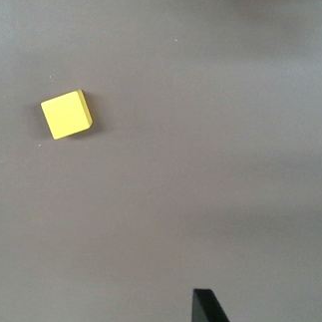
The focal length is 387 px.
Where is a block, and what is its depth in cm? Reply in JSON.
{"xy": [67, 115], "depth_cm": 47.7}
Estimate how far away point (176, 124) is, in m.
0.52
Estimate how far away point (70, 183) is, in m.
0.55
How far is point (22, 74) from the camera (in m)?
0.52
